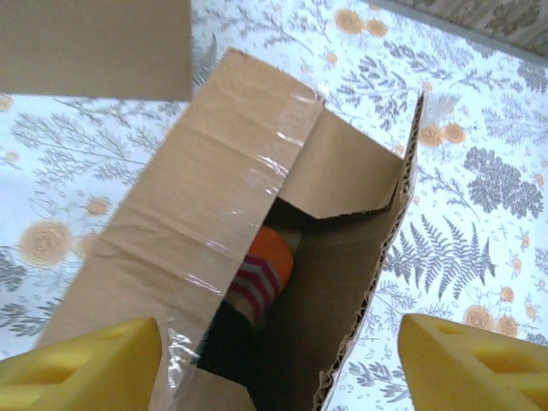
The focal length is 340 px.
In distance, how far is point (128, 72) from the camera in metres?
0.288

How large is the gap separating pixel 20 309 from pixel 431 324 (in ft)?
1.102

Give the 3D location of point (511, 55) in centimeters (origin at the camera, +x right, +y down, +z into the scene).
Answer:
(36.0, -23.0, 50.6)

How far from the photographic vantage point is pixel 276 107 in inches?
7.62

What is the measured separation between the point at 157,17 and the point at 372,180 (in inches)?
7.18

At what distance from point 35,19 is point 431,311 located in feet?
1.458

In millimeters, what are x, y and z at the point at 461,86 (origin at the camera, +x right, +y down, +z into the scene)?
(259, -166, 465)

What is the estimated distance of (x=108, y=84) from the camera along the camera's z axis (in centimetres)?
30.6

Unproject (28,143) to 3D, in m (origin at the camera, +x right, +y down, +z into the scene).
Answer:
(-0.238, -0.059, 0.317)

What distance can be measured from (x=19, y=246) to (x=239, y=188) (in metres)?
0.246

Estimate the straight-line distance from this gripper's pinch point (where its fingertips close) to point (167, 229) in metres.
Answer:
0.094

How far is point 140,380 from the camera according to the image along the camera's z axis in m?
0.080

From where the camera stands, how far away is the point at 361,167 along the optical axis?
204 mm

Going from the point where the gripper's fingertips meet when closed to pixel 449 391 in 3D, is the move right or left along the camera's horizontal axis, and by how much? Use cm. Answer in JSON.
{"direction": "right", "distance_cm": 3.6}

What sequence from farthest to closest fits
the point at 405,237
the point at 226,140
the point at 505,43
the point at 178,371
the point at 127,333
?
1. the point at 505,43
2. the point at 405,237
3. the point at 226,140
4. the point at 178,371
5. the point at 127,333

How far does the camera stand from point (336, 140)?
0.667 feet

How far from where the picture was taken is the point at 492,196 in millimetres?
435

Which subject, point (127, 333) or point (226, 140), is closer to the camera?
point (127, 333)

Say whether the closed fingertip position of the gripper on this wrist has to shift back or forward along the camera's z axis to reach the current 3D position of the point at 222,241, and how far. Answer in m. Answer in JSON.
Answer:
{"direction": "forward", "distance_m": 0.076}

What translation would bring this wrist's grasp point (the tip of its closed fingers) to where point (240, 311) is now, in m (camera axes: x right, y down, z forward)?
(-0.031, 0.050, 0.177)

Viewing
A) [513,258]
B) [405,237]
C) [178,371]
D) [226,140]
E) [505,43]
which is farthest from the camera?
[505,43]

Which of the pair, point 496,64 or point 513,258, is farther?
point 496,64

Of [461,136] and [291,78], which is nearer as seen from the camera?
[291,78]

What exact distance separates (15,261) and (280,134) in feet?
0.888

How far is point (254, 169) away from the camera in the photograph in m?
0.183

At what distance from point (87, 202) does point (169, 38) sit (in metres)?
0.173

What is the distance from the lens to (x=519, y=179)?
45.2 centimetres
